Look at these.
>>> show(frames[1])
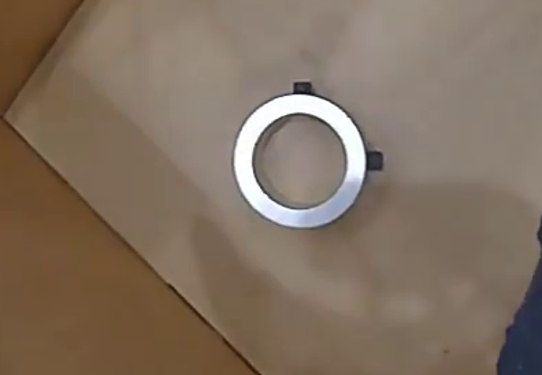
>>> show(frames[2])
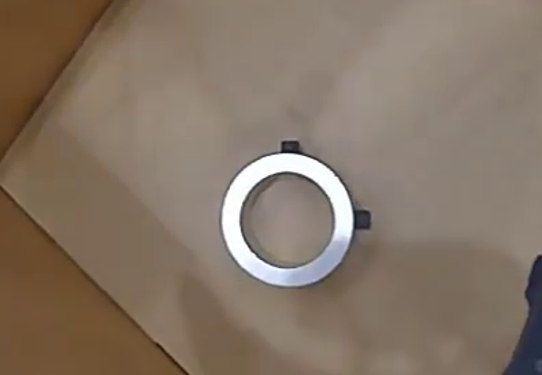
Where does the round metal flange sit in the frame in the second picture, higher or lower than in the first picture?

lower

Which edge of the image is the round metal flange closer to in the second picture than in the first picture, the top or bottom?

bottom

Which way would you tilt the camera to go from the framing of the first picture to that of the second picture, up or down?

up

